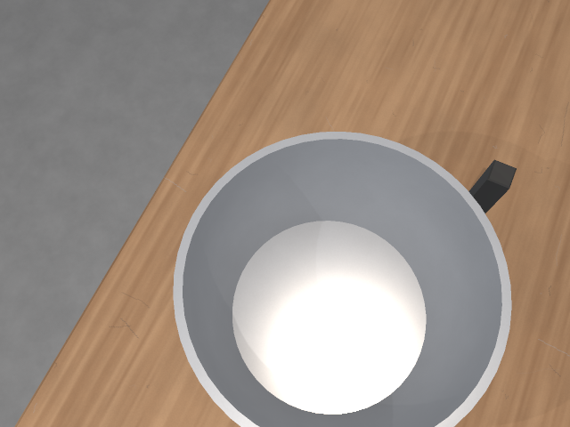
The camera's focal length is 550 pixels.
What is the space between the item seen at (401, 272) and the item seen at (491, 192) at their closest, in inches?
1.3
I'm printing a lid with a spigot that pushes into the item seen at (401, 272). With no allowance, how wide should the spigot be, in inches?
5.7
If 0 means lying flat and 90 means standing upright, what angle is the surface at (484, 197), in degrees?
90
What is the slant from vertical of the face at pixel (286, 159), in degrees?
3
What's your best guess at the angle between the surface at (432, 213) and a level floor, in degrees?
81
